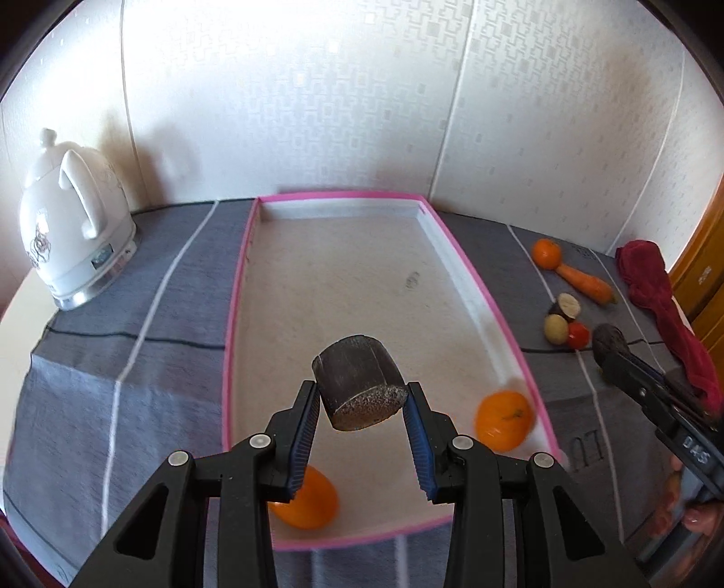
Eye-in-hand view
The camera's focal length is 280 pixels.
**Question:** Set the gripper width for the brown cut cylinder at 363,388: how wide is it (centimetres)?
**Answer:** 3.2 centimetres

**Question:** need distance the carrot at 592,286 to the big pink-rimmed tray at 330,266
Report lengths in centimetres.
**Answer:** 31.6 centimetres

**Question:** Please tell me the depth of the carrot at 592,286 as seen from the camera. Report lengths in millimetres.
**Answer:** 257 millimetres

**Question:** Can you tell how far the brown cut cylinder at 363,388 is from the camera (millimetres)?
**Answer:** 97 millimetres

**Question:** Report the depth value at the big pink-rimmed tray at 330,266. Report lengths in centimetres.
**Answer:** 24.3 centimetres

